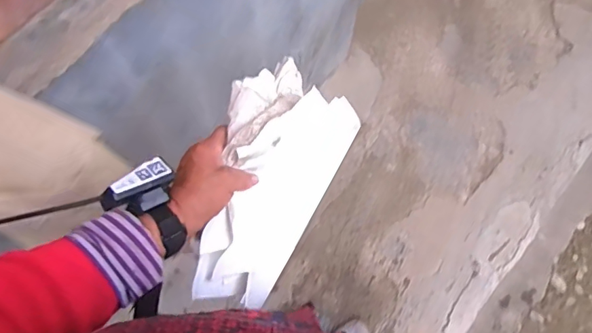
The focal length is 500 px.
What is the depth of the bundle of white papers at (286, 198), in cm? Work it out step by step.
Edge pixels: (292, 58), (241, 304)
Actual span ~ 28.3 cm
Span in the image = sqrt((292 - 241)**2 + (304 - 58)**2) = 251 px
Distance from the camera = focal length * actual span / span in the image = 500 * 28.3 / 251 = 56.4 cm
